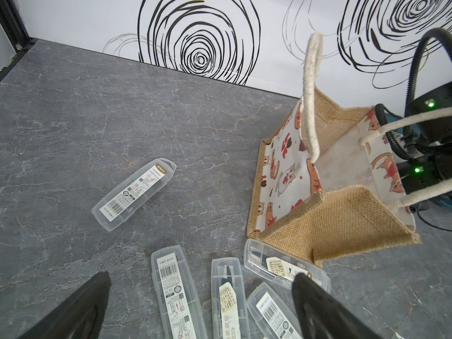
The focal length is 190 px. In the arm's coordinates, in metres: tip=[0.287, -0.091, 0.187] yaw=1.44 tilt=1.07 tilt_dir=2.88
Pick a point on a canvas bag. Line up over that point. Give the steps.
Canvas bag: pixel (350, 218)
Spot straight below the gripper: (168, 294)
Offset right in the picture ≈ 0.212 m
Offset up in the picture ≈ 0.075 m
Picture right, in the arm's axes = (cos(yaw), sin(yaw)) = (cos(1.44), sin(1.44)) = (0.130, 0.991)
Picture up, in the arm's axes = (-sin(yaw), cos(yaw)) = (-0.991, 0.130)
Move = offset right · picture right + offset up · picture up = 0.212 · (0.130, 0.991) + 0.075 · (-0.991, 0.130) = (-0.047, 0.220) m
Target = tip + move = (0.287, -0.091) + (-0.047, 0.220) = (0.240, 0.129) m
Distance to move = √((-0.047)² + 0.220²) = 0.225 m
Lined up to begin with (within 0.02 m)? 0.225 ≥ 0.02, so no
